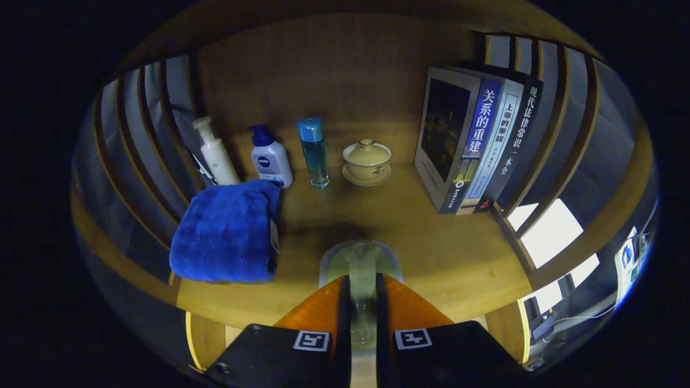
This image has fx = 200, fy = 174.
Prompt: What's the z-distance of the spot at (301, 117) from the camera? Answer in a sentence.
Response: The spot at (301, 117) lies at roughly 34.6 centimetres from the camera.

Prompt: What's the z-distance of the spot at (438, 214) from the camera? Answer in a sentence.
Response: The spot at (438, 214) lies at roughly 30.8 centimetres from the camera.

Prompt: What's the z-distance of the countertop at (445, 245) from the camera? Answer in a sentence.
Response: The countertop at (445, 245) lies at roughly 25.9 centimetres from the camera.

Prompt: What's the z-distance of the spot at (379, 199) from the camera? Answer in a sentence.
Response: The spot at (379, 199) lies at roughly 34.7 centimetres from the camera.

Prompt: What's the z-distance of the spot at (471, 286) from the camera? Answer in a sentence.
Response: The spot at (471, 286) lies at roughly 20.1 centimetres from the camera.

Prompt: What's the z-distance of the spot at (453, 269) from the camera? Answer in a sentence.
Response: The spot at (453, 269) lies at roughly 22.7 centimetres from the camera.

Prompt: What is the depth value of the spot at (390, 194)? Answer in a sentence.
Response: The z-distance from the camera to the spot at (390, 194) is 35.4 centimetres.

Prompt: Give the depth of the spot at (502, 191) relative to the camera. Answer in a sentence.
Response: From the viewpoint of this photo, the spot at (502, 191) is 26.3 centimetres away.

